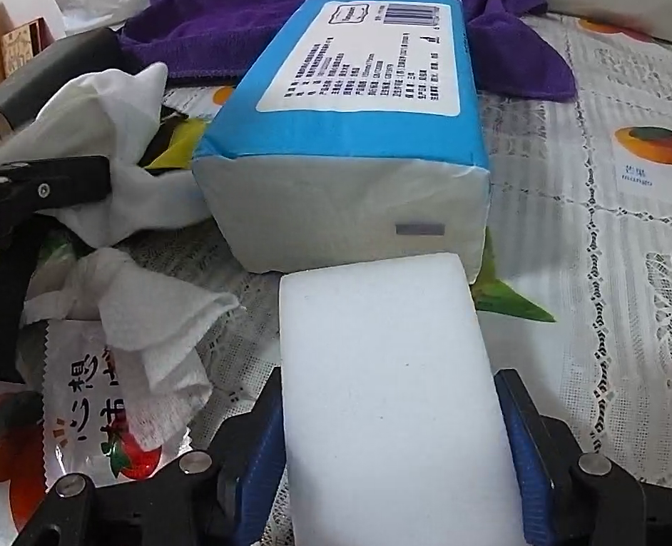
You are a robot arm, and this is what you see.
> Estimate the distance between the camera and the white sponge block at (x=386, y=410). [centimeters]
about 9.5cm
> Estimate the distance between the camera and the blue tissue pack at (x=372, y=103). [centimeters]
about 12.5cm
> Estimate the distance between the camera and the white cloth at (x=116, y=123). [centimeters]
about 15.6cm
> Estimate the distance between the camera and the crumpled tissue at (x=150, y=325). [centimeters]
about 13.1cm
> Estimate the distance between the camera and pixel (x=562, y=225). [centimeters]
about 16.1cm
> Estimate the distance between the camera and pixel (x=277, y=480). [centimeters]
about 8.9cm
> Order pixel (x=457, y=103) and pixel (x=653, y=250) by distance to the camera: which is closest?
pixel (x=457, y=103)
